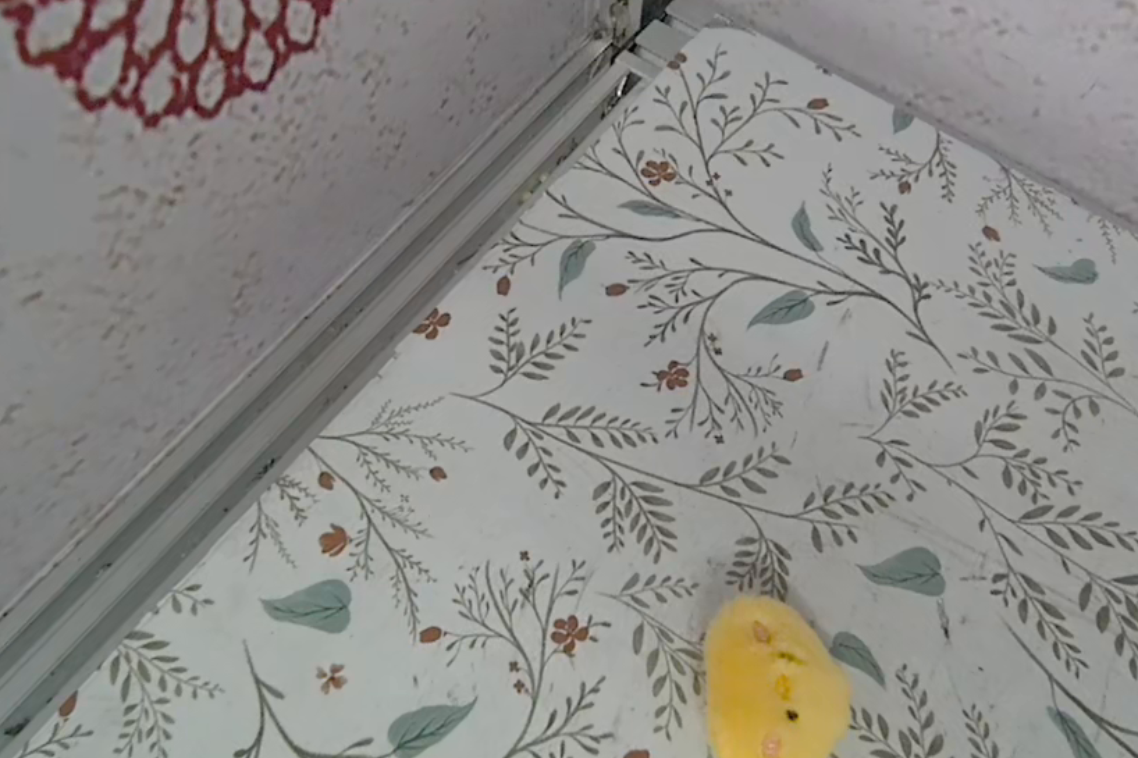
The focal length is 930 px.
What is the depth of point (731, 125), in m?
0.464
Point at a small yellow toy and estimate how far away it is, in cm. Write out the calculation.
Pixel: (776, 686)
Opposite edges: (706, 700), (850, 700)
Apparent size = 850 - 706 = 144 px
Physical size ≈ 4.8 cm
Distance = focal length × physical size / apparent size = 930 × 4.8 / 144 = 31.0 cm
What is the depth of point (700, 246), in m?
0.428
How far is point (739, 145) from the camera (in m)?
0.459
